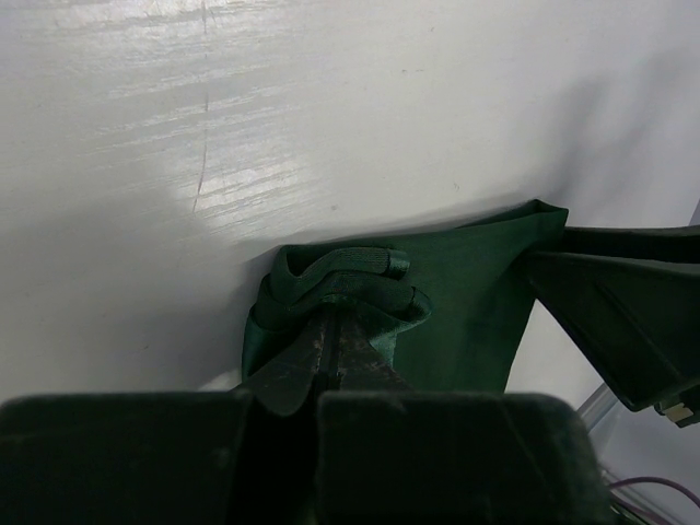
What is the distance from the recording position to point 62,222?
9.1 centimetres

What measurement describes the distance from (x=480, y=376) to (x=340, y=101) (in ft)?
0.565

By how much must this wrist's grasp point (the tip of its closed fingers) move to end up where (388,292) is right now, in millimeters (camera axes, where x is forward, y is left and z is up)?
(4, -19, 8)

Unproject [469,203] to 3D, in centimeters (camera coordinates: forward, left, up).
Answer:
(18.5, -5.0, 2.8)

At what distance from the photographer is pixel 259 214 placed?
0.397 feet

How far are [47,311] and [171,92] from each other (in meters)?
0.057

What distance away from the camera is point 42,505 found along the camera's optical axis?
0.029 meters

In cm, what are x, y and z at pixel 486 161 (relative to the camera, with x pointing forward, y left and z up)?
(17.9, -5.6, 4.5)

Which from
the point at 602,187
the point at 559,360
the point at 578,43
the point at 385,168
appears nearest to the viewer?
the point at 385,168

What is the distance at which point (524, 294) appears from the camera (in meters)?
0.224

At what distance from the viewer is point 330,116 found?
123mm

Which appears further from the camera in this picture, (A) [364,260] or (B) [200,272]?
(A) [364,260]

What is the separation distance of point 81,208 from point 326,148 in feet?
0.215

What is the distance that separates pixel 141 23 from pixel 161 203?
0.125 feet

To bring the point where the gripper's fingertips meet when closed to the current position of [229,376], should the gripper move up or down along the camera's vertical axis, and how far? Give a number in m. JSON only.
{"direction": "down", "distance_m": 0.019}

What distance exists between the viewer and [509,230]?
7.80 inches

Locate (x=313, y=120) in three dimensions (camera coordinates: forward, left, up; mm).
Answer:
(119, 11, 41)

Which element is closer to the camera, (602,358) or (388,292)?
(388,292)

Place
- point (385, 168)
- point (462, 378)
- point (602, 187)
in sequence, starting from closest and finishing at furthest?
point (385, 168) → point (462, 378) → point (602, 187)

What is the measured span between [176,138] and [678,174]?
1.396 feet

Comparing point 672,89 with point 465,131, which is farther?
point 672,89

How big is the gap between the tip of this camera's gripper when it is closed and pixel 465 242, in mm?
70

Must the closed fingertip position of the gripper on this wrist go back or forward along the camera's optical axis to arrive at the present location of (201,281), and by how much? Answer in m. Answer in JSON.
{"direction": "back", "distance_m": 0.031}

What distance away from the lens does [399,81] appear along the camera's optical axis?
133 mm

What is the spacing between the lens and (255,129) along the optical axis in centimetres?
11.0

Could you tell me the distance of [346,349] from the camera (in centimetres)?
10.2

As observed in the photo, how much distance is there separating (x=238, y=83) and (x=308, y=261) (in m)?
0.057
